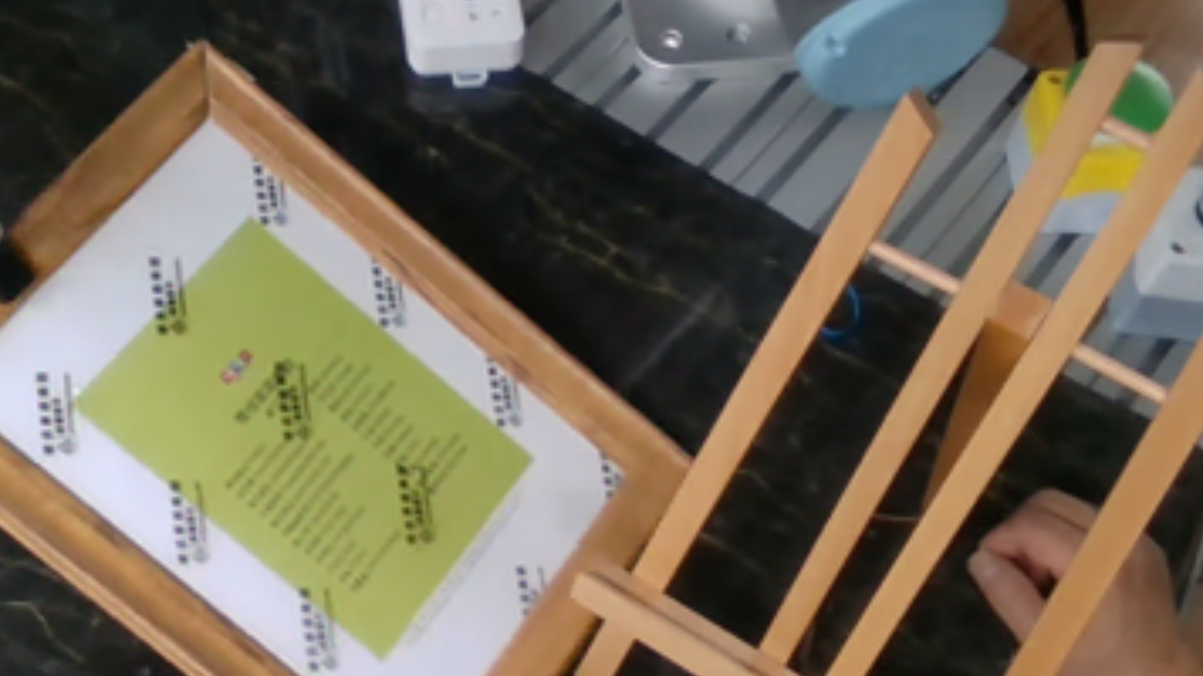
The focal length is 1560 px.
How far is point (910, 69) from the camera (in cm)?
88.7
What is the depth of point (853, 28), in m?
0.839
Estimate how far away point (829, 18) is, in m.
0.853
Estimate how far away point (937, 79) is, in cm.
90.5
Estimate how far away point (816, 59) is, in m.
0.868
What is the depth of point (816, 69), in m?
0.874
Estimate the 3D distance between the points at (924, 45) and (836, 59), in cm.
5.3
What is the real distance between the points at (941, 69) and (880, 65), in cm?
4.5
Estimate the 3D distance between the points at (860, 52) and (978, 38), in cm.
7.5
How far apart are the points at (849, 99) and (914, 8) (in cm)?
7.8
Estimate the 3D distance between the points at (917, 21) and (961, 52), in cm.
5.5
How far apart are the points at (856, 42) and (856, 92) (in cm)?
5.2
